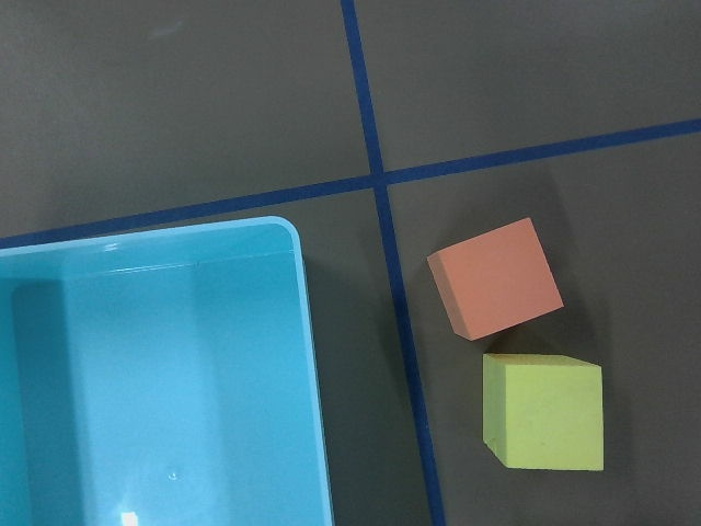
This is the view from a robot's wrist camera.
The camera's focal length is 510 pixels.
If I'm looking through this camera, how far away is the spot at pixel x=575, y=157?
38.2cm, roughly.
Compute the depth of the spot at pixel x=508, y=447 in camera coordinates.
It's about 31.9cm away.
Give me the depth of the spot at pixel x=183, y=16.
Estimated at 39.3cm.
If I'm looking through this camera, how far away is the spot at pixel x=89, y=402?
Depth: 38.0cm.
